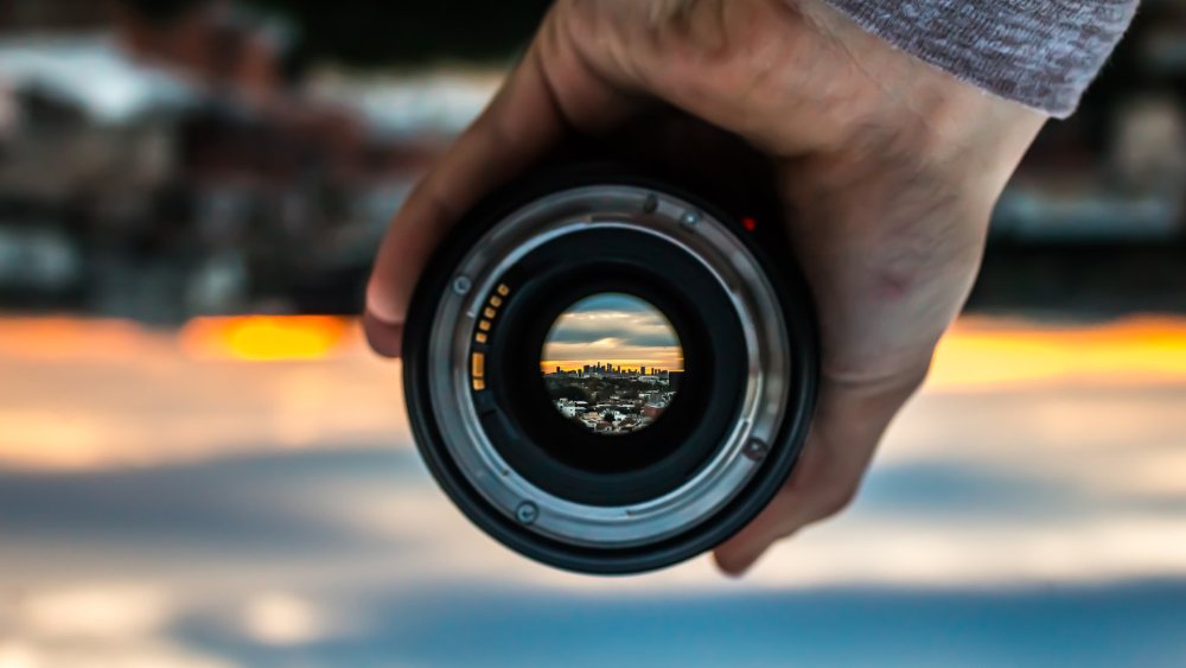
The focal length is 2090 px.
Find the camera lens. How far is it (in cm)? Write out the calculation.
Position in the image: (610, 370)
Edge pixels: (407, 338), (813, 399)
Apparent size = √((813 − 407)² + (399 − 338)²) = 411 px
Physical size ≈ 7.5 cm
Depth = focal length × physical size ÷ apparent size = 2090 × 7.5 ÷ 411 = 38.1 cm
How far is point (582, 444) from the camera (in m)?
0.389
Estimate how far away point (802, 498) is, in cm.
43.6
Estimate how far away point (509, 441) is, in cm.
38.5
